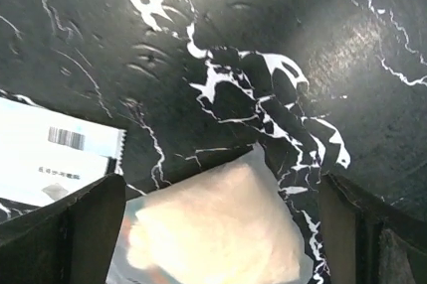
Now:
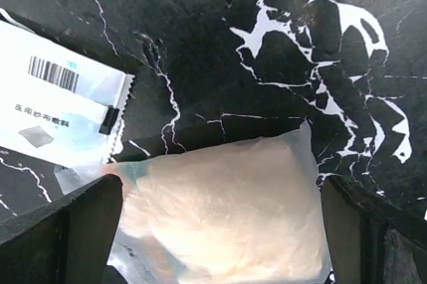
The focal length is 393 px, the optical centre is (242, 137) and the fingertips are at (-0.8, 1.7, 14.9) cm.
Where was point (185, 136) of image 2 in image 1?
[170, 174]
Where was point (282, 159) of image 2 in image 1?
[244, 174]
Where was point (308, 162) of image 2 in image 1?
[265, 174]
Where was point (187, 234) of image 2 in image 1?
[183, 255]
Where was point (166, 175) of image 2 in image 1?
[158, 203]
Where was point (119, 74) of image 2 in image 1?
[114, 131]
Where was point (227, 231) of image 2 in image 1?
[213, 244]
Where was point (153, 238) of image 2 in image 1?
[156, 265]
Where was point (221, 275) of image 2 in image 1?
out of view
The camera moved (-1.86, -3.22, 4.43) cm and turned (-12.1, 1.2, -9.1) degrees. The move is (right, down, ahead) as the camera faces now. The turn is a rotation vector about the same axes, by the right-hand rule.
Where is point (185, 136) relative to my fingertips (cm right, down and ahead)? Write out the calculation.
Match in image 1: (170, 174)
Lens distortion: small
With the camera's turn undone = (170, 174) rotated by (12.1, -1.2, 9.1) degrees = (163, 78)
Shift in y = 78 − 136 = -58 px
Pixels from centre = 78 − 137 = -59 px
Depth = (focal length × move down − pixels from centre × move ahead) ÷ shift = (393 × (-3.22) − (-59) × 4.43) ÷ (-58) = (-1265.46 − (-261.37)) ÷ (-58) = -1004.09 ÷ (-58) = 17.3 cm
Right of the camera = (x − centre x) × depth ÷ focal length = (185 − 242) × 17.3 ÷ 393 = -2.5 cm
Down from the camera = (y − centre y) × depth ÷ focal length = (136 − 137) × 17.3 ÷ 393 = 0.0 cm
From the fingertips = (right, down, depth) − fingertips = (-2.5, 0.0, 17.3) − (-0.8, 1.7, 14.9) = (-1.7, -1.7, 2.4) cm
Would closing now pinch that exact spot? no
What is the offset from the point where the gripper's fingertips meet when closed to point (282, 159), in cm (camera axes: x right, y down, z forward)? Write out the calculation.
Match in image 1: (244, 174)
Lens distortion: small
With the camera's turn undone = (244, 174) rotated by (12.1, -1.2, 9.1) degrees = (236, 90)
Shift in y = 90 − 159 = -69 px
Pixels from centre = 90 − 137 = -47 px
Depth = (focal length × move down − pixels from centre × move ahead) ÷ shift = (393 × (-3.22) − (-47) × 4.43) ÷ (-69) = (-1265.46 − (-208.21)) ÷ (-69) = -1057.25 ÷ (-69) = 15.3 cm
Right of the camera = (x − centre x) × depth ÷ focal length = (282 − 242) × 15.3 ÷ 393 = 1.6 cm
Down from the camera = (y − centre y) × depth ÷ focal length = (159 − 137) × 15.3 ÷ 393 = 0.9 cm
From the fingertips = (right, down, depth) − fingertips = (1.6, 0.9, 15.3) − (-0.8, 1.7, 14.9) = (2.4, -0.8, 0.4) cm
Would closing now pinch that exact spot? maybe
